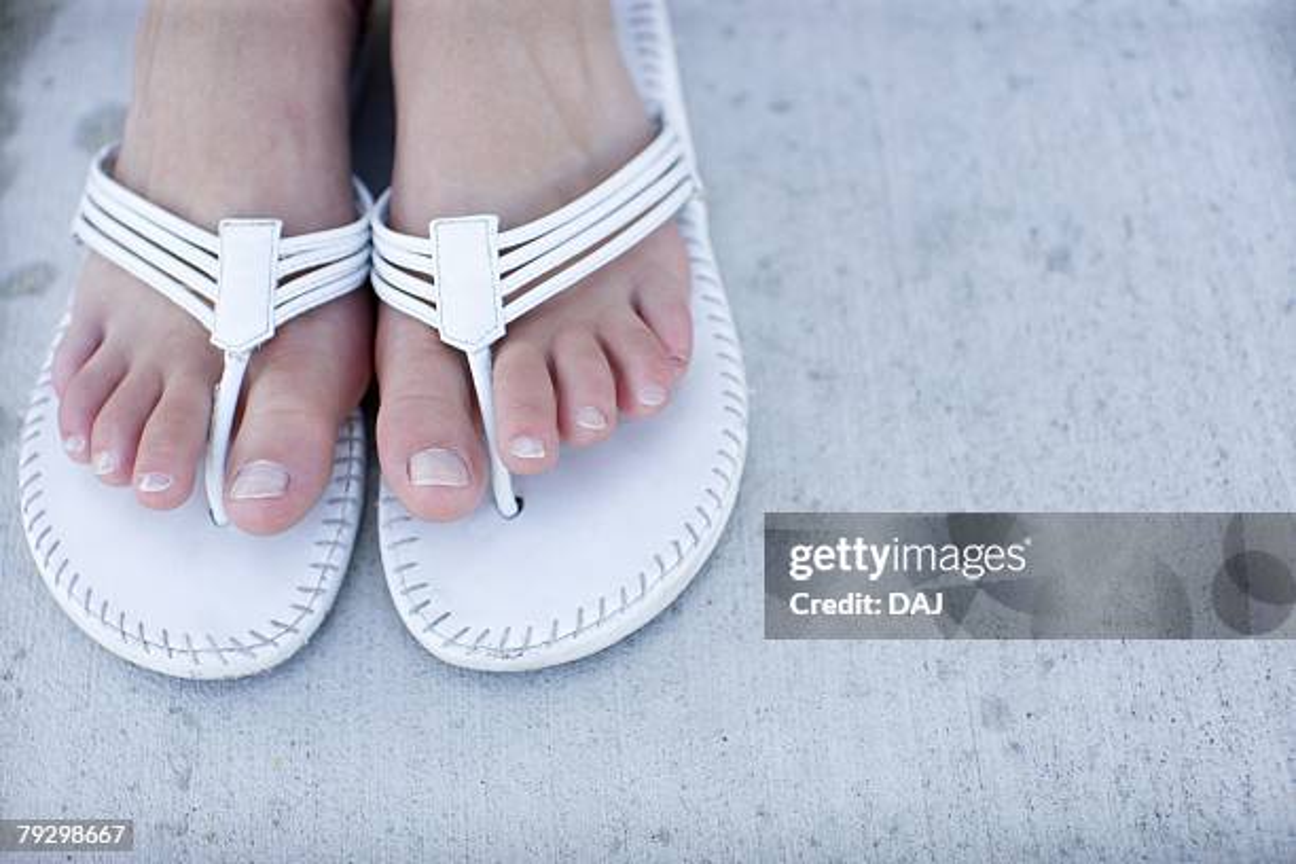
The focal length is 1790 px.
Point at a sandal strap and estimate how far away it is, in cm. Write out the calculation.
Position in the image: (522, 263)
Endpoints: (424, 322), (691, 157)
Size in pixels = √((691 − 424)² + (322 − 157)²) = 314 px
Real size ≈ 8.6 cm
Depth = focal length × real size ÷ size in pixels = 1790 × 8.6 ÷ 314 = 49.0 cm
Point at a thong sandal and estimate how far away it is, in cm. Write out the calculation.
Position in the image: (193, 547)
Endpoints: (176, 674), (223, 221)
Size in pixels = √((223 − 176)² + (674 − 221)²) = 455 px
Real size ≈ 12.3 cm
Depth = focal length × real size ÷ size in pixels = 1790 × 12.3 ÷ 455 = 48.4 cm
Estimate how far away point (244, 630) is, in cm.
47.4
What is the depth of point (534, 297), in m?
0.483
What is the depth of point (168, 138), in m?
0.509
